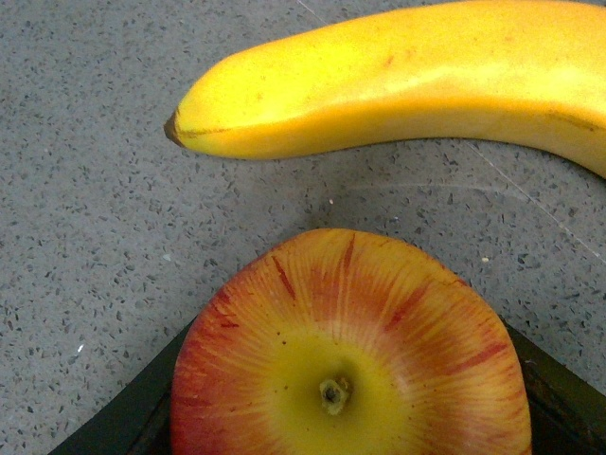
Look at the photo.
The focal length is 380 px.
The spot at column 578, row 45 has a depth from the camera of 9.7cm.
Looking through the camera, the spot at column 518, row 160 is about 12.9cm away.
The distance separating the spot at column 22, row 122 and the spot at column 578, row 45 is roughly 20.7cm.
The actual distance between the spot at column 530, row 395 and the spot at column 498, row 31 is close to 9.0cm.
The z-distance from the camera to the spot at column 305, row 163 is 13.9cm.
By my estimate, the spot at column 498, row 31 is 10.0cm from the camera.
